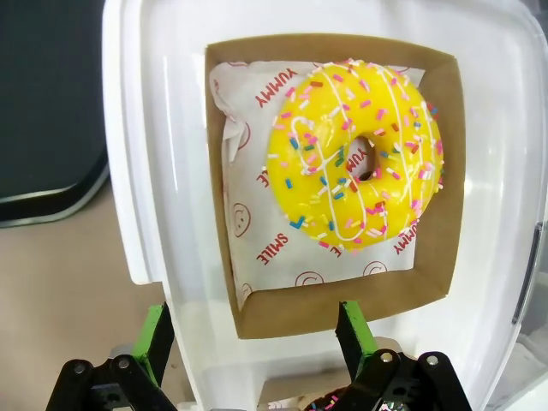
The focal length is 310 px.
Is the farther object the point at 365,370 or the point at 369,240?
the point at 369,240

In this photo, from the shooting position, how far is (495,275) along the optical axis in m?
0.214

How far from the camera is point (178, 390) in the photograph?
0.201 metres

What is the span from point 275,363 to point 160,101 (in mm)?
181

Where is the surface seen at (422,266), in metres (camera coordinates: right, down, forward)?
(0.095, 0.035, 0.181)

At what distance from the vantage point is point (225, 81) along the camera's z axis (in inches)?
5.77

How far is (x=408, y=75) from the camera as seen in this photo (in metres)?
0.153

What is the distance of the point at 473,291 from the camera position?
214 mm

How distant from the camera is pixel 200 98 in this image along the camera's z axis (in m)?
0.148

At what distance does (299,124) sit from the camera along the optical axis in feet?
0.415

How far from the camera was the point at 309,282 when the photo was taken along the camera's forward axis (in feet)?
0.599

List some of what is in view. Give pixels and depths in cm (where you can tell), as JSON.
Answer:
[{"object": "yellow donut", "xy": [355, 154]}, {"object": "brown holder", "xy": [282, 314], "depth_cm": 16.5}]

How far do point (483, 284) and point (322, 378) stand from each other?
154 mm

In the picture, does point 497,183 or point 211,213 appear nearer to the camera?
point 211,213

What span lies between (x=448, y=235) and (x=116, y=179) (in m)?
0.180

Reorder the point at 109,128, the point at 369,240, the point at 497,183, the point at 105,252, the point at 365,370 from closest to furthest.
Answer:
the point at 365,370 < the point at 109,128 < the point at 369,240 < the point at 105,252 < the point at 497,183

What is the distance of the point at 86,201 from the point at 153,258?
0.165 feet

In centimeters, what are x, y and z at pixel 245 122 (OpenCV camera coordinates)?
(-1.5, -4.6, 15.4)
